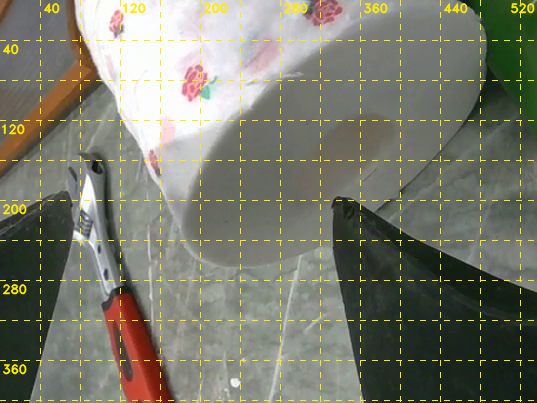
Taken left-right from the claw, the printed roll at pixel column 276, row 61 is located 1.9 cm to the right.
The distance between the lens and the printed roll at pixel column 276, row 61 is 12.0 cm.
